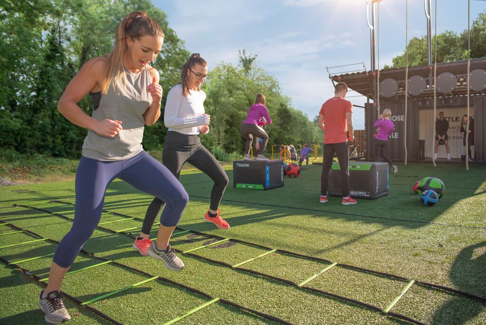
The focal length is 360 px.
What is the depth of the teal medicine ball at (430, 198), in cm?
519.5
